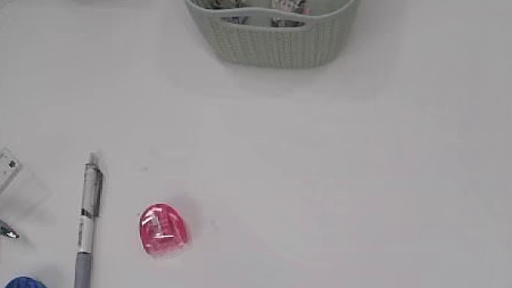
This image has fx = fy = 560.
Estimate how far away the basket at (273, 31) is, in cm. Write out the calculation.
True span ≈ 13.3 cm
Opposite edges: (190, 14), (355, 14)
Span in the image = 355 - 190 = 165 px
Depth = focal length · true span / span in the image = 560 · 13.3 / 165 = 45.1 cm
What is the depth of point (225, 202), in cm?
48.9
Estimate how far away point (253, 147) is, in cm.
50.2
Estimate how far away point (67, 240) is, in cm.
49.6
